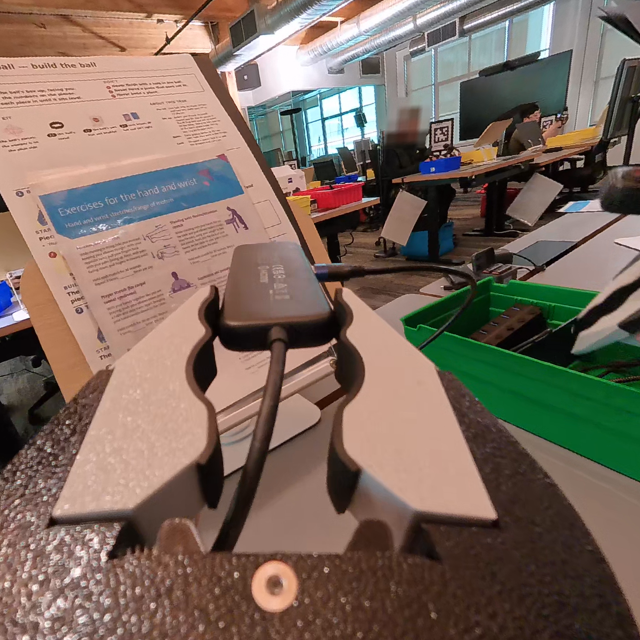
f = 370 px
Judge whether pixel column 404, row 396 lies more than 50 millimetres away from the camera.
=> Yes
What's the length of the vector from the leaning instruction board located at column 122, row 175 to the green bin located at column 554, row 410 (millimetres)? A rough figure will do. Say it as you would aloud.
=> Five hundred nineteen millimetres
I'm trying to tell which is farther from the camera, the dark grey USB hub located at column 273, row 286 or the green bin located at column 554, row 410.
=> The green bin
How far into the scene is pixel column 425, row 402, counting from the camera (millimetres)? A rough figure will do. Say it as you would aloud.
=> Eighty-eight millimetres
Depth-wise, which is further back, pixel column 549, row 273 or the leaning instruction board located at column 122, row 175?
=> Pixel column 549, row 273
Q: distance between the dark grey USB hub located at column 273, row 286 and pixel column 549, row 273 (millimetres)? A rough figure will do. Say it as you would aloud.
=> Nine hundred sixty-nine millimetres
